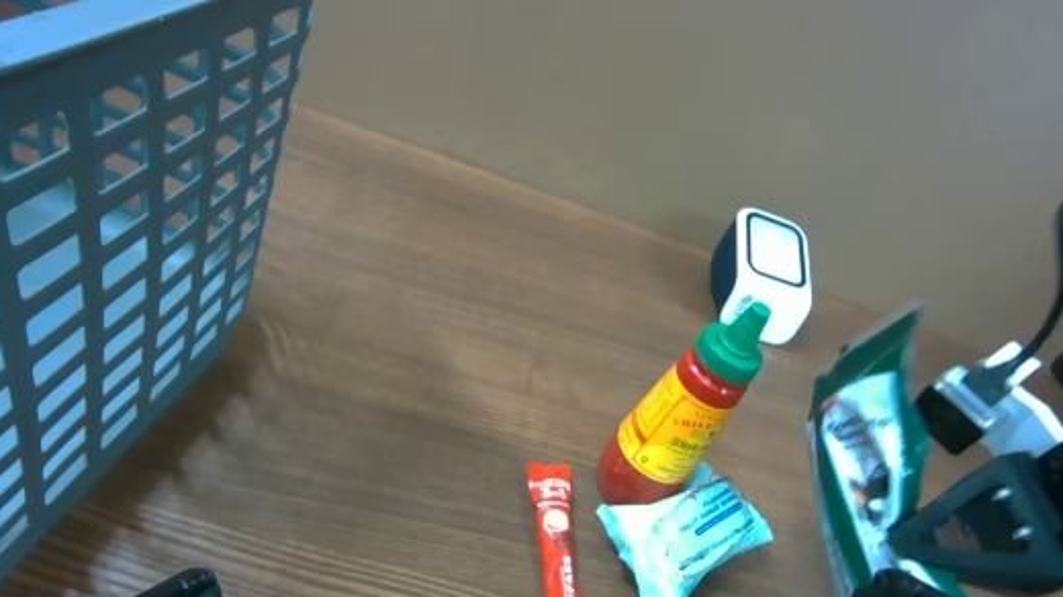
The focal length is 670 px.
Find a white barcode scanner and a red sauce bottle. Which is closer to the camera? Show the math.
White barcode scanner: pixel (759, 262), depth ≈ 68.3 cm
Red sauce bottle: pixel (655, 450), depth ≈ 44.0 cm
Depths: 44.0 < 68.3
Closer to the camera: red sauce bottle
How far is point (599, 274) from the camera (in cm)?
68.9
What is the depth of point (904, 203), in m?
0.76
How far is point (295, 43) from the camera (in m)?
0.29
